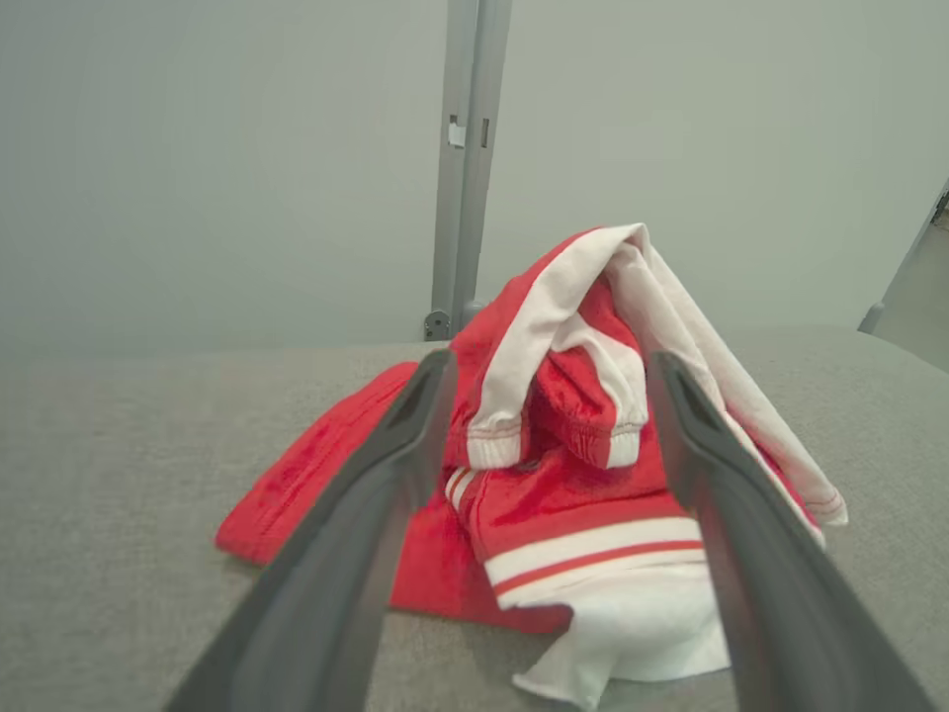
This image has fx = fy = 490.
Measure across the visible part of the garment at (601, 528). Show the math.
Physical size: about 18.2 cm
Edge pixels: (460, 334), (705, 671)
Size in pixels = sqrt((705 - 460)^2 + (671 - 334)^2) = 417 px
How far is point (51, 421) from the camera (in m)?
0.255
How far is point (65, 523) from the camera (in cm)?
20.5
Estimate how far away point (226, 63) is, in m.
0.477
